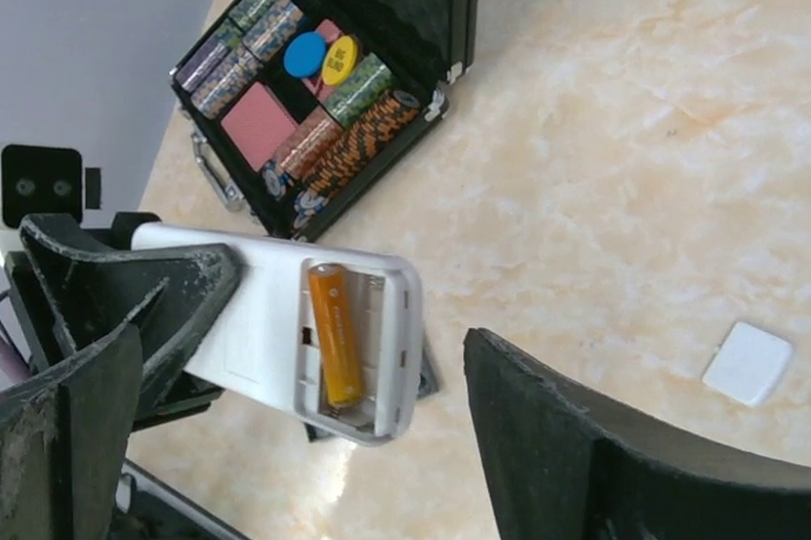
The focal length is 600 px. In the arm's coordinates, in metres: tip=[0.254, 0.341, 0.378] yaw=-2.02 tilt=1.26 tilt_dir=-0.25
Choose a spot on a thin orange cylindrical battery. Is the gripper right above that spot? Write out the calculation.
Thin orange cylindrical battery: at (327, 274)
Where the gripper would land: (343, 353)
Gap right in the picture ≈ 0.001 m
Gap up in the picture ≈ 0.021 m
Picture right, in the arm's axes = (cos(yaw), sin(yaw)) = (cos(-2.02), sin(-2.02)) = (-0.434, -0.901)
Picture up, in the arm's axes = (-sin(yaw), cos(yaw)) = (0.901, -0.434)
Move = gap right × picture right + gap up × picture up = 0.001 × (-0.434, -0.901) + 0.021 × (0.901, -0.434) = (0.018, -0.010) m
Target = tip + move = (0.254, 0.341) + (0.018, -0.010) = (0.272, 0.331) m
Distance to move = √(0.018² + (-0.010)²) = 0.021 m
Lined up (within 0.02 m)? 0.021 ≥ 0.02, so no
